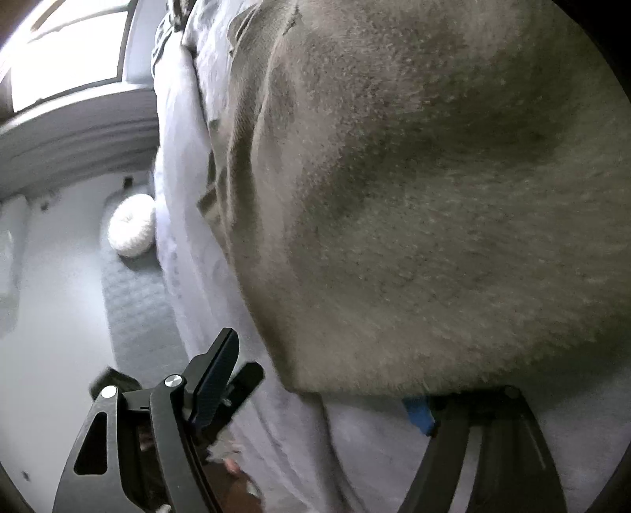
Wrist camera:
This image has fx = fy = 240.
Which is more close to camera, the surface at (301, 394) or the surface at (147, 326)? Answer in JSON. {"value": "surface at (301, 394)"}
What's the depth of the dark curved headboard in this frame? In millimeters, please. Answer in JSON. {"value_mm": null}
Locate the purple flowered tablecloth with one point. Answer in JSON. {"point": null}
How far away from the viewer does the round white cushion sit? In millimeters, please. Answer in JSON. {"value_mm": 1056}
